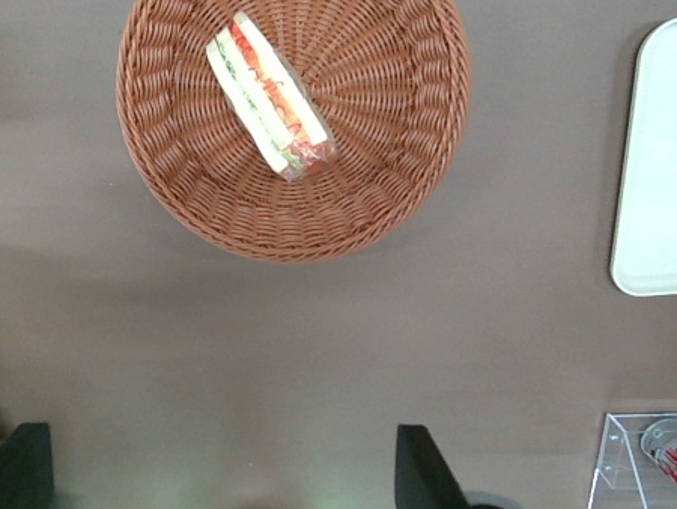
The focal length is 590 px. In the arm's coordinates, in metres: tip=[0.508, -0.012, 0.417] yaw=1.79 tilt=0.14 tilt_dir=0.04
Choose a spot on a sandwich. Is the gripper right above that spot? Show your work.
Sandwich: at (270, 100)
Where the gripper would land: (267, 170)
Offset right in the image ≈ 0.006 m
Offset up in the image ≈ 0.071 m
Image right, in the arm's axes = (cos(yaw), sin(yaw)) = (cos(1.79), sin(1.79)) = (-0.217, 0.976)
Image up, in the arm's axes = (-sin(yaw), cos(yaw)) = (-0.976, -0.217)
Move = offset right * image right + offset up * image up = 0.006 * (-0.217, 0.976) + 0.071 * (-0.976, -0.217) = (-0.071, -0.010) m
Target = tip + move = (0.508, -0.012) + (-0.071, -0.010) = (0.437, -0.022) m
Distance to move = sqrt((-0.071)^2 + (-0.010)^2) = 0.072 m
Lined up (within 0.02 m)? 0.072 >= 0.02, so no
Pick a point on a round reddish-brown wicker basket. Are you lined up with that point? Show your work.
Round reddish-brown wicker basket: at (390, 179)
Where the gripper would land: (267, 170)
Offset right in the image ≈ 0.114 m
Offset up in the image ≈ -0.006 m
Image right, in the arm's axes = (cos(yaw), sin(yaw)) = (cos(1.79), sin(1.79)) = (-0.217, 0.976)
Image up, in the arm's axes = (-sin(yaw), cos(yaw)) = (-0.976, -0.217)
Move = offset right * image right + offset up * image up = 0.114 * (-0.217, 0.976) + (-0.006) * (-0.976, -0.217) = (-0.019, 0.113) m
Target = tip + move = (0.508, -0.012) + (-0.019, 0.113) = (0.489, 0.101) m
Distance to move = sqrt((-0.019)^2 + 0.113^2) = 0.115 m
Lined up (within 0.02 m)? 0.115 >= 0.02, so no
